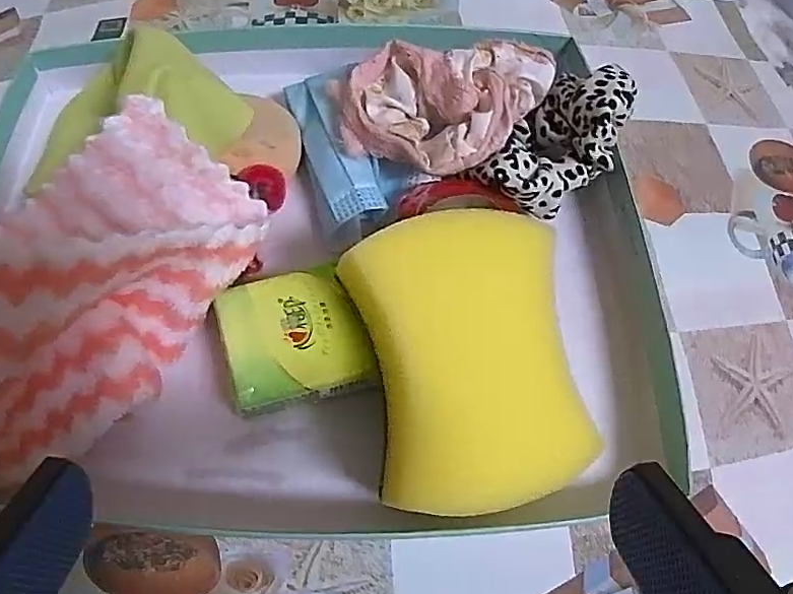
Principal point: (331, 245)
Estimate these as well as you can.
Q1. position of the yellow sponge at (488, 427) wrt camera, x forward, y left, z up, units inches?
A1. [7.3, -1.7, -1.8]

